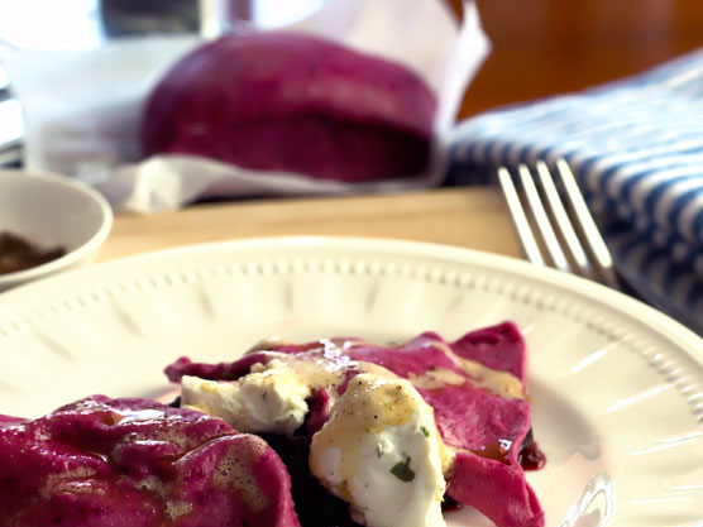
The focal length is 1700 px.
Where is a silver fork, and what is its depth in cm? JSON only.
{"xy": [556, 221], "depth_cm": 57.0}
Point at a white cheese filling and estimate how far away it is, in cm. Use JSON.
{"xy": [386, 461], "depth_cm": 38.8}
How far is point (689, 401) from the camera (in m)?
0.445
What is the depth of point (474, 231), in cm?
59.4
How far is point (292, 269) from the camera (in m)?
0.529
